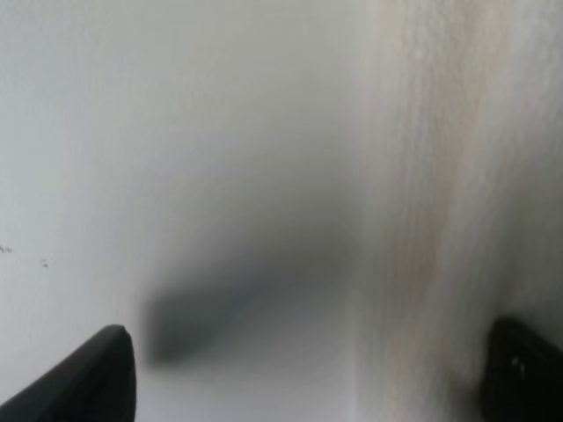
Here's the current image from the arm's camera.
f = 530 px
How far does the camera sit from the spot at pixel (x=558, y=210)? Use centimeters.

10.4 cm.

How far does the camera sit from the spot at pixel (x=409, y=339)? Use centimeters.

11.7 cm.

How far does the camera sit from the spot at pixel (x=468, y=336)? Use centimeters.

11.3 cm.

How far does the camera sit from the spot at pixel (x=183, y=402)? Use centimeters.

13.1 cm.

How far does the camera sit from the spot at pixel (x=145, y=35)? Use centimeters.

10.8 cm.

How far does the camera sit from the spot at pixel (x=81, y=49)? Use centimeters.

11.0 cm.

